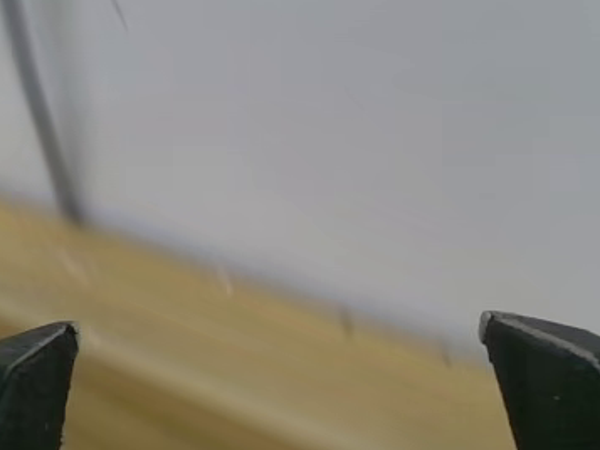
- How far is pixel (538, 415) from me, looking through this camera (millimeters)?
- 90 millimeters
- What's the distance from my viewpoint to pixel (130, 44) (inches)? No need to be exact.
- 9 inches
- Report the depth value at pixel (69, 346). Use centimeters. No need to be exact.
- 10 centimeters
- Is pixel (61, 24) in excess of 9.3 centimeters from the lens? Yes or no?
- yes
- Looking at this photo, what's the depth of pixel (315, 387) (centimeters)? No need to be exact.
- 20 centimeters
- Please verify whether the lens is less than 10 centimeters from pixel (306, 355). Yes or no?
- no
